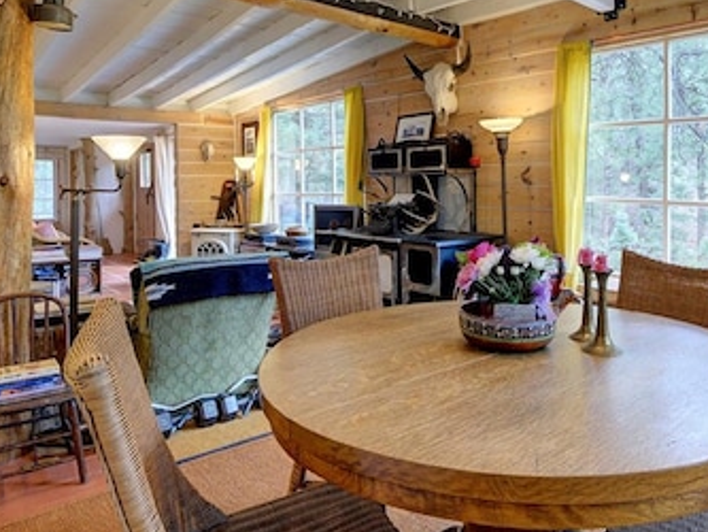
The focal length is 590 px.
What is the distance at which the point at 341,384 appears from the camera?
4.53 feet

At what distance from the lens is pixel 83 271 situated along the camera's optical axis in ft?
21.9

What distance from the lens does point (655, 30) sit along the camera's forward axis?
320 centimetres

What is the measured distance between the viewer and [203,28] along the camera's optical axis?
5008 millimetres

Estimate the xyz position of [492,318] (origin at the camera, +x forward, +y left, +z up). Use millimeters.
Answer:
(1585, -384, -138)

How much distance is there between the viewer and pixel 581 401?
1.23 metres

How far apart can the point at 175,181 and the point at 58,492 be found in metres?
5.71

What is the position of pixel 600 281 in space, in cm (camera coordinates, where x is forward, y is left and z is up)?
(154, -68, -4)

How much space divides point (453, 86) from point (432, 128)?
0.41 metres

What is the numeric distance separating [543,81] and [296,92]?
11.5ft

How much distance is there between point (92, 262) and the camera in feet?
19.9

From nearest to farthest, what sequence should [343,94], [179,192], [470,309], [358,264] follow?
1. [470,309]
2. [358,264]
3. [343,94]
4. [179,192]

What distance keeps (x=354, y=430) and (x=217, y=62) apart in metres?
5.57

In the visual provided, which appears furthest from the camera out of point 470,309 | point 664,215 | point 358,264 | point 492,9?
point 492,9

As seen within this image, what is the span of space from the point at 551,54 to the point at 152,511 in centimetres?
374

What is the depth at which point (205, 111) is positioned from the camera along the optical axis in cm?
799

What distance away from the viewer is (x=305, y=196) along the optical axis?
697 cm

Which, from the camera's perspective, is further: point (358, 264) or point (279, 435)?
point (358, 264)

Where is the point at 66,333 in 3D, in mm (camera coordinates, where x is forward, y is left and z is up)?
(3315, 1452, -324)

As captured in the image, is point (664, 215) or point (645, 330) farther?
point (664, 215)

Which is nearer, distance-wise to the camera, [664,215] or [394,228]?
[664,215]

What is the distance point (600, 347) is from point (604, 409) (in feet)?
1.32

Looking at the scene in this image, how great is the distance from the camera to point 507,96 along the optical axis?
163 inches
